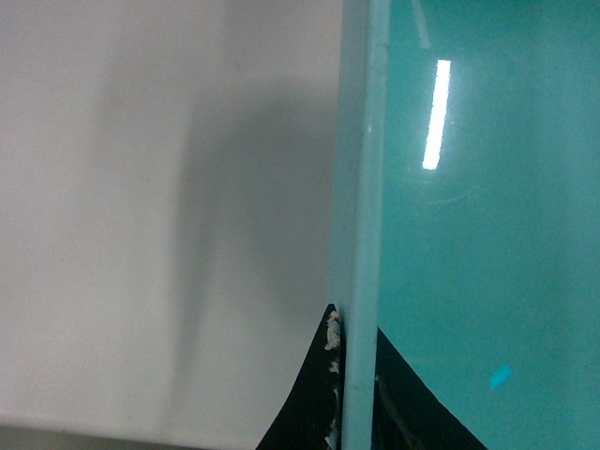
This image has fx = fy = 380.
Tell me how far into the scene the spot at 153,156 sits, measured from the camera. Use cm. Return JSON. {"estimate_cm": 23.6}
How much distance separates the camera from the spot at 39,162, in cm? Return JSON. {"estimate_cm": 22.9}
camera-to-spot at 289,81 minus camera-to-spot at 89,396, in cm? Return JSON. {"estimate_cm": 3.7}
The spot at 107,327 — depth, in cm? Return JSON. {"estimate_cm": 21.1}
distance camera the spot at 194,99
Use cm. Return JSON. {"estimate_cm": 24.9}
